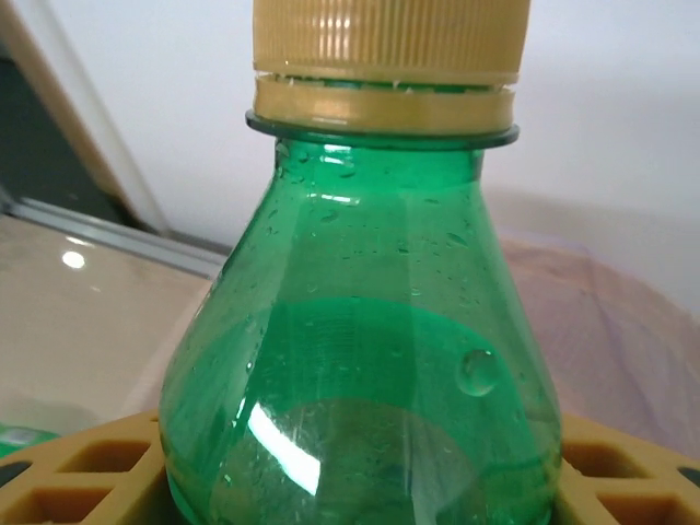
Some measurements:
Question: Estimate the distance from the camera to the surface at 142,225. (in millimeters) No need to be exact. Answer in JSON.
Answer: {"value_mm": 794}

Question: So how far away from us is the surface at 124,333 in this picture (millimeters)? No need to be exact. Answer in JSON.
Answer: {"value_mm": 570}

Question: What distance is the surface at 23,314 from the camera at (millimeters)? No need to be exact. Answer in JSON.
Answer: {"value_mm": 600}

Question: i need the depth for the surface at 653,232
(in millimeters) No need to be exact. Answer in JSON.
Answer: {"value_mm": 402}

Question: Can you tell how far the surface at 684,494 is from the camera (millimeters)? No need to be exact. Answer in JSON.
Answer: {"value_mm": 57}

Question: How much is the distance from the surface at 142,225 to the surface at 276,105 (millimeters)? No need to be exact. Answer in JSON.
Answer: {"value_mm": 823}

